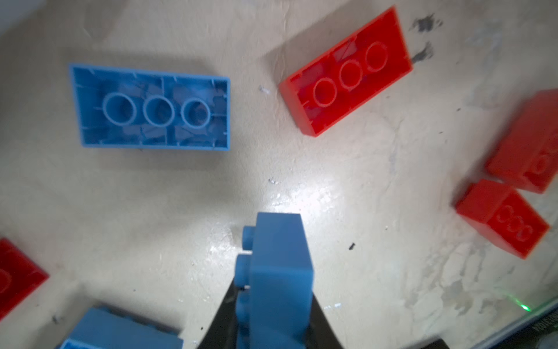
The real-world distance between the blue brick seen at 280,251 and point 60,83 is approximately 131mm.
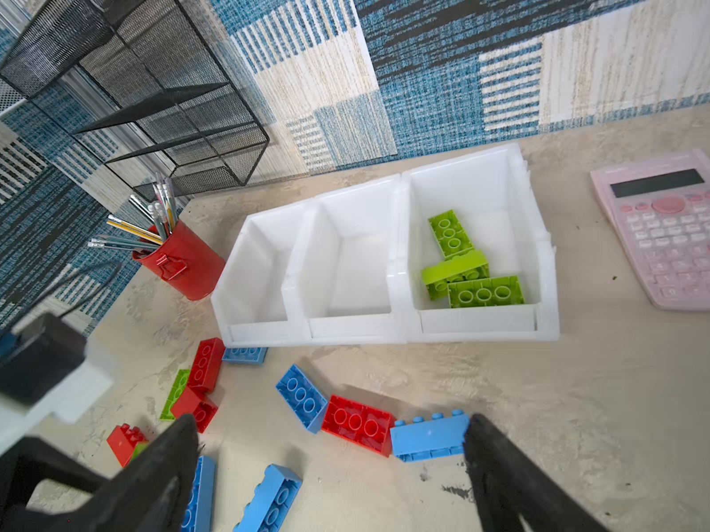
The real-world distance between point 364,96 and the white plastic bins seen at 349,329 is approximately 364mm.
